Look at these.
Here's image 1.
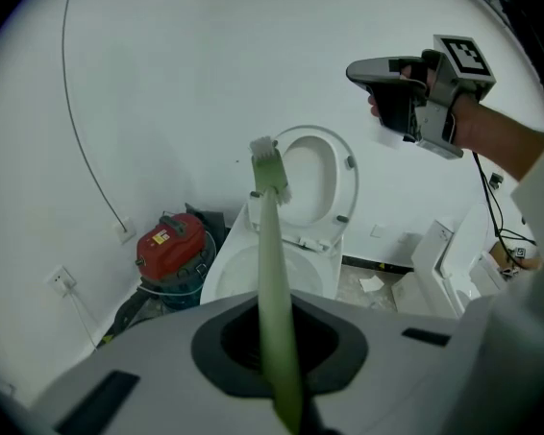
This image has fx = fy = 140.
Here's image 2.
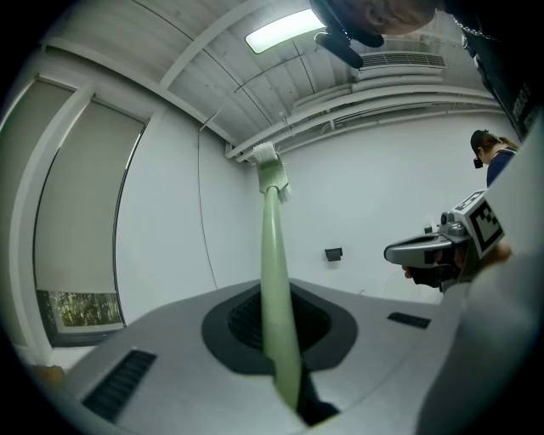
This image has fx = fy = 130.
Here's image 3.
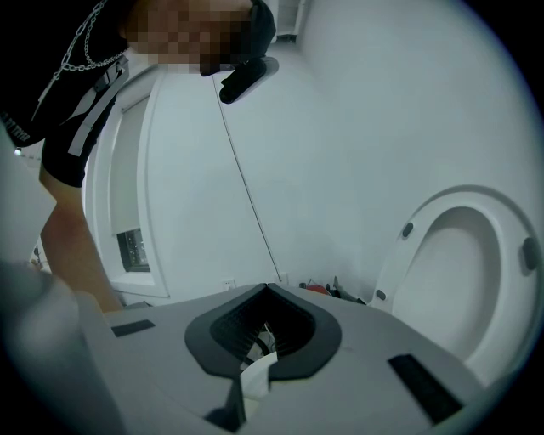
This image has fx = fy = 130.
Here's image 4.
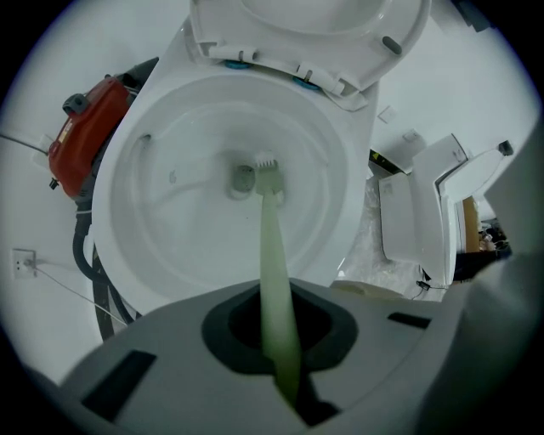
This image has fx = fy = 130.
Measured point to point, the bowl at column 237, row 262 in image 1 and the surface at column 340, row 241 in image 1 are 35 cm apart.
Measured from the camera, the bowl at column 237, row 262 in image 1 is 48 cm away.
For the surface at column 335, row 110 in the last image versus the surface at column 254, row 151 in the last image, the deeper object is the surface at column 254, row 151 in the last image.
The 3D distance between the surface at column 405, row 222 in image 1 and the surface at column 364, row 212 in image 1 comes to 30 cm.
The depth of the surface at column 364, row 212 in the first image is 76 cm.
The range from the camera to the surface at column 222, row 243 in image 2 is 134 cm.
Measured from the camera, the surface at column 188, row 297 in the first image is 45 cm away.
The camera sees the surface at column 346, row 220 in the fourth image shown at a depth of 13 cm.
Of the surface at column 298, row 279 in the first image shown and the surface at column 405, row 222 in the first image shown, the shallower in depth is the surface at column 298, row 279 in the first image shown.
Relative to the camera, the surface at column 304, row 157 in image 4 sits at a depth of 22 cm.
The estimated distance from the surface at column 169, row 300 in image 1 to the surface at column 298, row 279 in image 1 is 51 cm.
